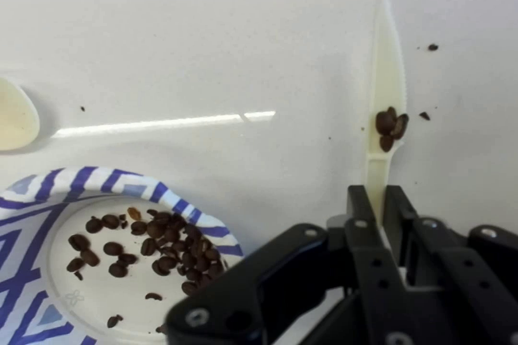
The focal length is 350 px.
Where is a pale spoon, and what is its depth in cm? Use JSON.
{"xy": [14, 115], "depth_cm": 17.3}
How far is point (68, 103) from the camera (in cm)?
18.0
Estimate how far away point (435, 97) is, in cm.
18.4
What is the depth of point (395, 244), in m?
0.146
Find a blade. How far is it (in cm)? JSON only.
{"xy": [387, 72], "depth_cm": 14.9}
